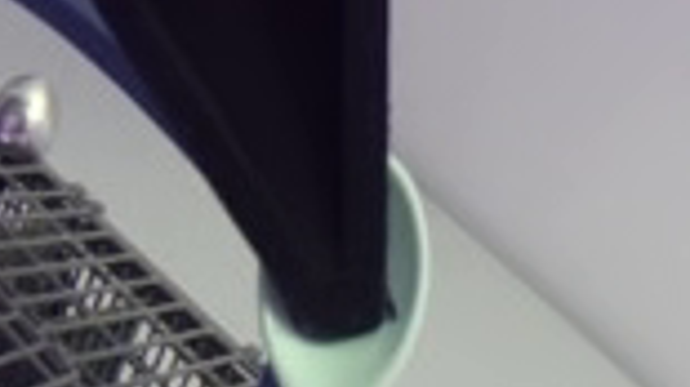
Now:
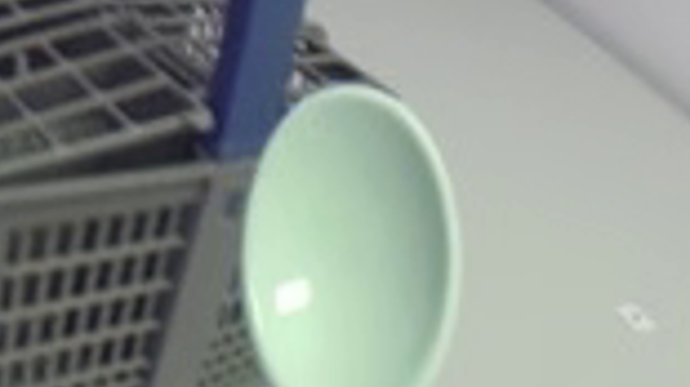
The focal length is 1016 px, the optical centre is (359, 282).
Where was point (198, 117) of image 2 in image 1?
out of view
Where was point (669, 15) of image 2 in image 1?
[556, 222]
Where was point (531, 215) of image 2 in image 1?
out of view
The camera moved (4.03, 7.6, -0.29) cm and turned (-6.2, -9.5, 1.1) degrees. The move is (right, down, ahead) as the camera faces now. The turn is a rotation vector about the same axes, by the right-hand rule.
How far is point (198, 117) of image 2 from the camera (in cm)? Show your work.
Match in image 1: out of view, so can't triangulate
Depth ~ 25.2 cm
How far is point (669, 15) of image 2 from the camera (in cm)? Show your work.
Match in image 1: (556, 222)
Lens distortion: too large to triangulate
Depth ~ 76.9 cm
